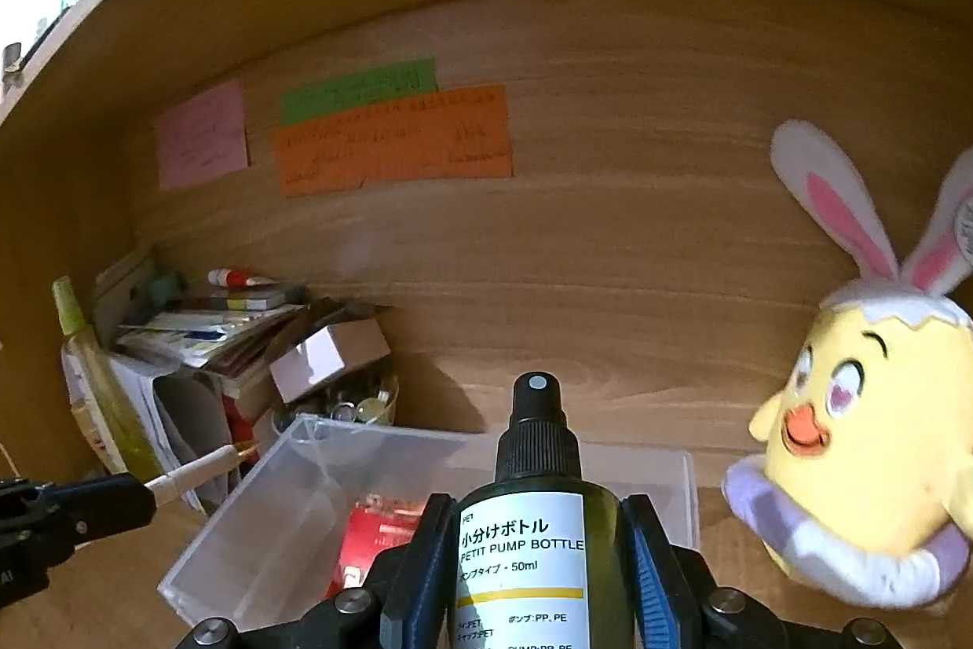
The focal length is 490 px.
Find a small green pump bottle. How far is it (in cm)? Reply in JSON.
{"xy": [541, 621], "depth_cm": 8.1}
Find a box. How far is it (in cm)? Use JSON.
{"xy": [340, 348], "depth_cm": 32.9}
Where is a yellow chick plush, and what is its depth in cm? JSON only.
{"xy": [868, 493], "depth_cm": 18.7}
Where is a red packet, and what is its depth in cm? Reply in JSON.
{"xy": [379, 522], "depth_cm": 28.5}
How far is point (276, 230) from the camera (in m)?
0.366
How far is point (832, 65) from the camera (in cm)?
20.7
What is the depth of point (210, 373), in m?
0.319
